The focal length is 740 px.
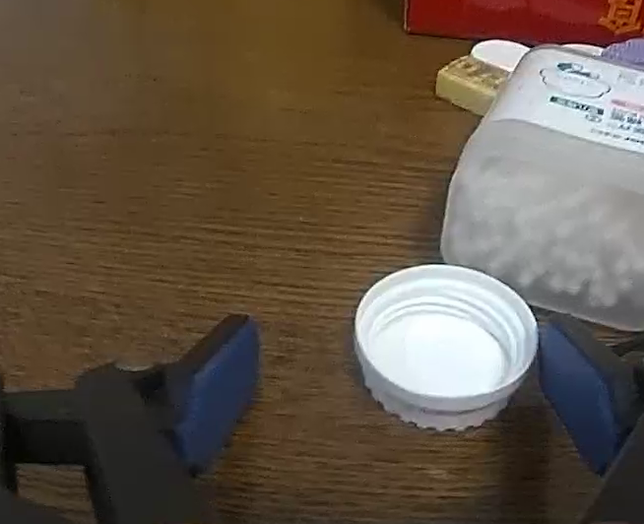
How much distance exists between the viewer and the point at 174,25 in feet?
1.040

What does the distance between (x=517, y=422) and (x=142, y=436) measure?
0.102 m

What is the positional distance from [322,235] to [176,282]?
44 mm

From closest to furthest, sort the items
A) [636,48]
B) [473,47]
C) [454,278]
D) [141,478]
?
[141,478]
[454,278]
[636,48]
[473,47]

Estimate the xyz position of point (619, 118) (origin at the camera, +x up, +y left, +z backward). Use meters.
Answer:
(0.036, -0.078, -0.179)

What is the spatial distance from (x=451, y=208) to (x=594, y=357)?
6.7 centimetres

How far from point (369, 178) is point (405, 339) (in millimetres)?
77

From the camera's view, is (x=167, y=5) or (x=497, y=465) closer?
(x=497, y=465)

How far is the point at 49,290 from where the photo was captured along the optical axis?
0.627ft

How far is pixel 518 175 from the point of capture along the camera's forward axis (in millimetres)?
165

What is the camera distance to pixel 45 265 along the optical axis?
7.77 inches

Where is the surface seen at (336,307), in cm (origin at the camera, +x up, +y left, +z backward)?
(-1.2, -0.4, -19.0)

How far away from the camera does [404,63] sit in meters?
0.292

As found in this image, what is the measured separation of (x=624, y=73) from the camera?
0.203 meters

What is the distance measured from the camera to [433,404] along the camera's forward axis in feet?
0.508

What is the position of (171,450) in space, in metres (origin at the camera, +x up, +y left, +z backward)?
(-0.022, 0.018, -0.084)

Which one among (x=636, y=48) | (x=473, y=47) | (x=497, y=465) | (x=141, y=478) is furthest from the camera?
(x=473, y=47)

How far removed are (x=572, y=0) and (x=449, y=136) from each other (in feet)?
0.324

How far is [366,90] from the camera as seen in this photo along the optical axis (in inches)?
10.77

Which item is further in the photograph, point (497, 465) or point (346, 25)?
point (346, 25)

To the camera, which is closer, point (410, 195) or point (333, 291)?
point (333, 291)

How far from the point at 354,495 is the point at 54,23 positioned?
0.870 ft

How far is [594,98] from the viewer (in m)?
0.189
